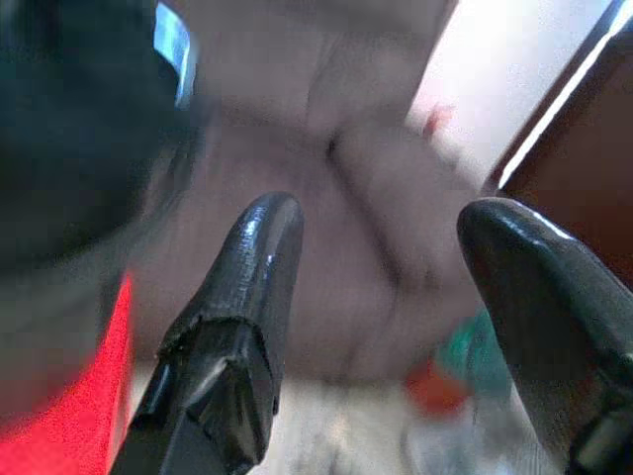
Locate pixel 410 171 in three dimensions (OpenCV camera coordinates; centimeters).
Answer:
(19.7, -12.8, 84.5)

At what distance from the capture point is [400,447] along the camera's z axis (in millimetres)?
940

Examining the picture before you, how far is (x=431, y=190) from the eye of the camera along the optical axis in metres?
0.808

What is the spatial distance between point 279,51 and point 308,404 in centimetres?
83.1

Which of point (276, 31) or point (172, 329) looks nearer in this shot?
point (172, 329)

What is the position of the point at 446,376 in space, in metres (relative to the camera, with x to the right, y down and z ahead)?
(0.308, 0.341, 0.954)

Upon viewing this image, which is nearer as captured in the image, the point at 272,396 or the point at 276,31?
the point at 272,396

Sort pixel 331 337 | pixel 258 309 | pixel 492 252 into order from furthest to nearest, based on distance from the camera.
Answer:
pixel 331 337 → pixel 492 252 → pixel 258 309

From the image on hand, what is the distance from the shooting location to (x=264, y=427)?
0.219 feet

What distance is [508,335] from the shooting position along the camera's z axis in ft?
0.253

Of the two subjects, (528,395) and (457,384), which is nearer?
(528,395)

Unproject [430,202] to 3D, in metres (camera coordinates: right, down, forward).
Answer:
(0.223, -0.060, 0.790)

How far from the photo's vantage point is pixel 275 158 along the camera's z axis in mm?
840

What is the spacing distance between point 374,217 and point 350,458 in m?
0.543

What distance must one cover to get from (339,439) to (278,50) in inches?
35.73

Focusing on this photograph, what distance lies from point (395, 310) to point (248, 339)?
810 mm

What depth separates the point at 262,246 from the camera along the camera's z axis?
72 mm

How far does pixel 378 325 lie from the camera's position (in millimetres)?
843

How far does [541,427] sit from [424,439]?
103.1 cm

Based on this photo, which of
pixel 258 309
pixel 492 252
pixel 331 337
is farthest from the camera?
pixel 331 337

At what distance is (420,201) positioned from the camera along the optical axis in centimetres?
79.5

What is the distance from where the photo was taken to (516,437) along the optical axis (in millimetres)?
900

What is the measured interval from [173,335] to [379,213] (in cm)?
78.5
